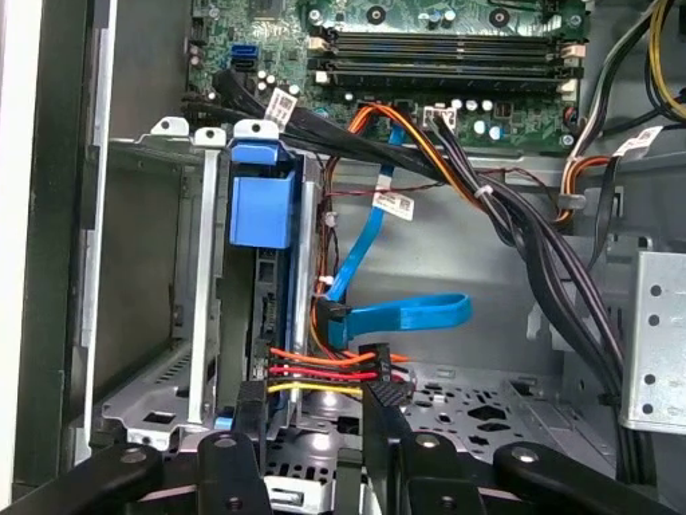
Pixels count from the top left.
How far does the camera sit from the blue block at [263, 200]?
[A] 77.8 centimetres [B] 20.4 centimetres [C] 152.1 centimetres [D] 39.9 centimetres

[B]

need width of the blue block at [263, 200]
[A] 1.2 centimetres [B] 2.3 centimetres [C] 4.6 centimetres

[B]

